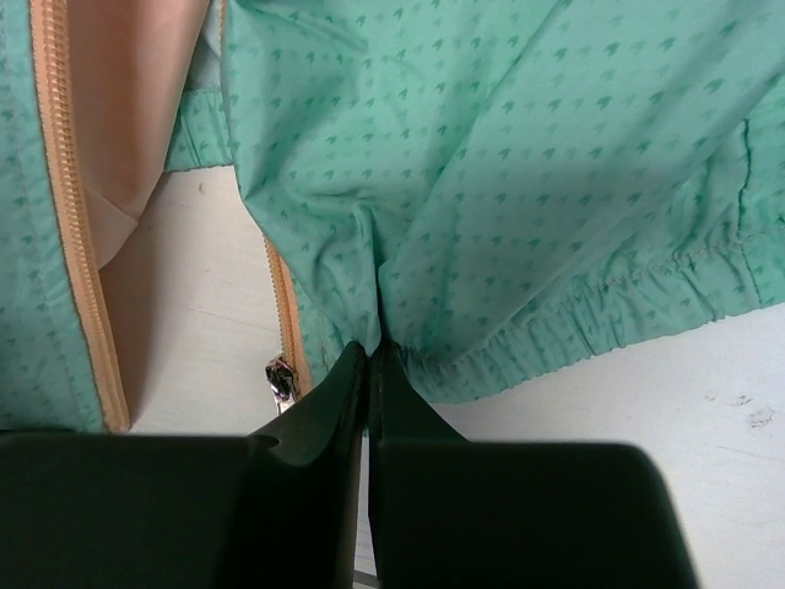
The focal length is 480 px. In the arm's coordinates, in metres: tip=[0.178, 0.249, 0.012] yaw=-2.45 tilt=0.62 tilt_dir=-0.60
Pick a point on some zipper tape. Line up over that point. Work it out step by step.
Zipper tape: pixel (285, 296)
Going straight down, the gripper lands at: (373, 352)
Error right in the picture: about -0.025 m
Error up in the picture: about 0.018 m
Picture right, in the arm's axes = (cos(yaw), sin(yaw)) = (cos(-2.45), sin(-2.45)) = (-0.770, -0.638)
Picture up, in the arm's axes = (-sin(yaw), cos(yaw)) = (0.638, -0.770)
Move = error right * picture right + error up * picture up = -0.025 * (-0.770, -0.638) + 0.018 * (0.638, -0.770) = (0.031, 0.002) m
Target = tip + move = (0.178, 0.249) + (0.031, 0.002) = (0.209, 0.251) m
Length of the move = sqrt(0.031^2 + 0.002^2) = 0.031 m
Lined up before the move (within 0.02 m)? 0.031 >= 0.02, so no
